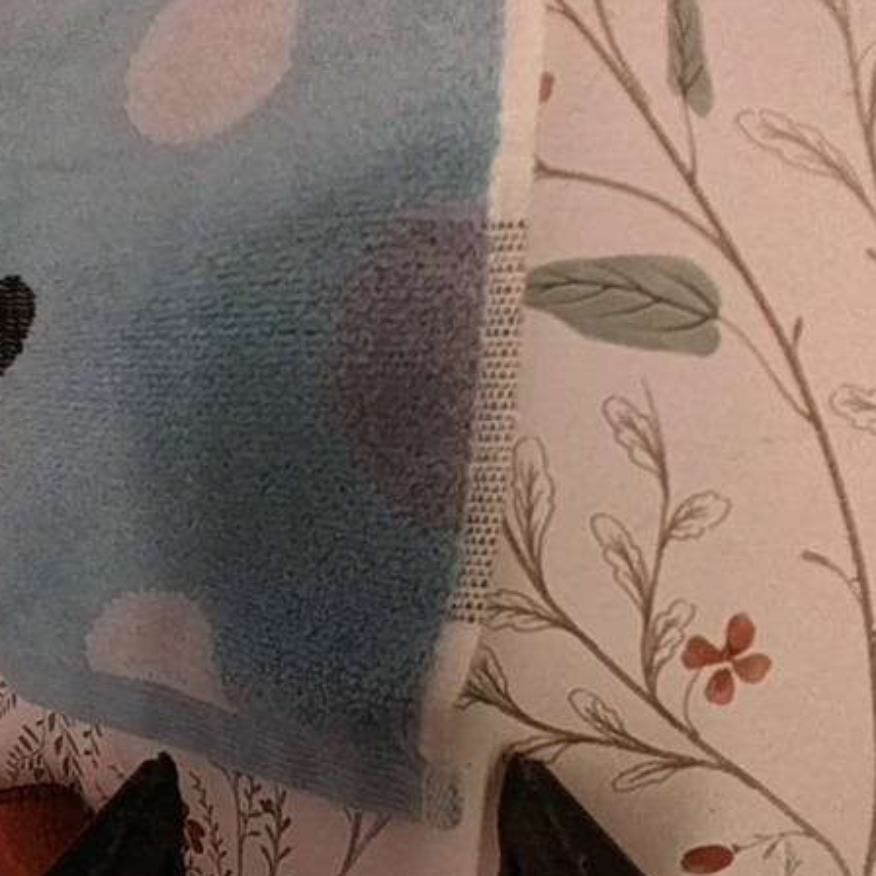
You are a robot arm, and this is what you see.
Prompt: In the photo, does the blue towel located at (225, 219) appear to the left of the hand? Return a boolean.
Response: true

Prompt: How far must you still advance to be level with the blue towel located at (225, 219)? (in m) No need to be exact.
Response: 0.06 m

